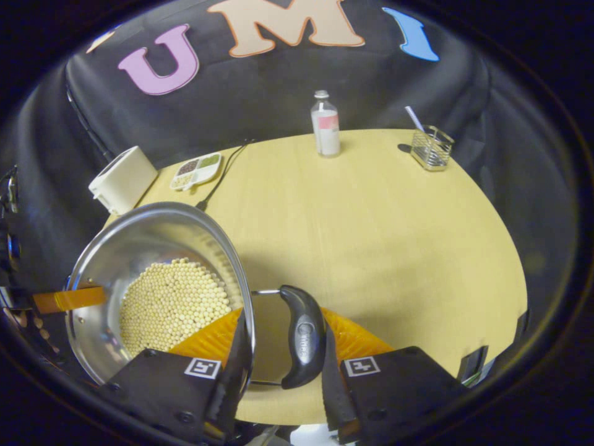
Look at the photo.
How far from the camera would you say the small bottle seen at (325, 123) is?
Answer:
roughly 16.1 inches
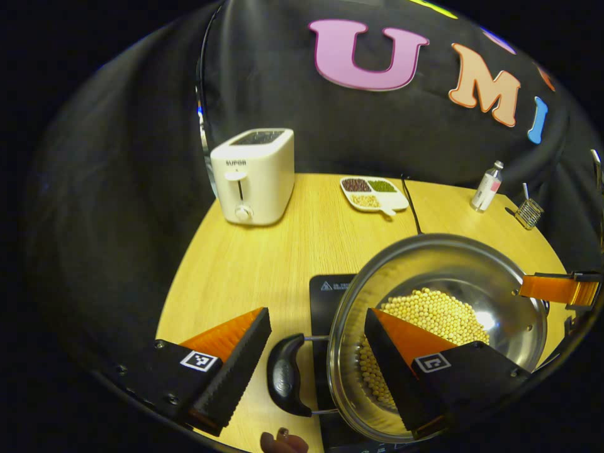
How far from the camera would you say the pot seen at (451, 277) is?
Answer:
roughly 7.6 inches
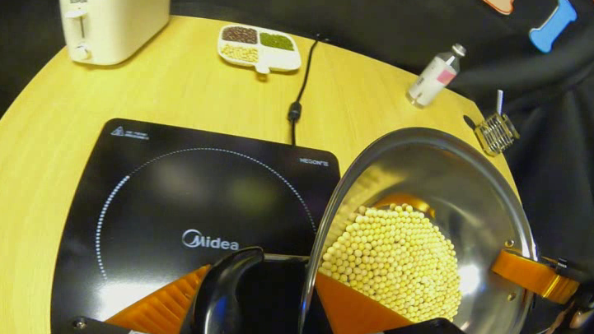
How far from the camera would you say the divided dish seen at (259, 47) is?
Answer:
roughly 17.9 inches
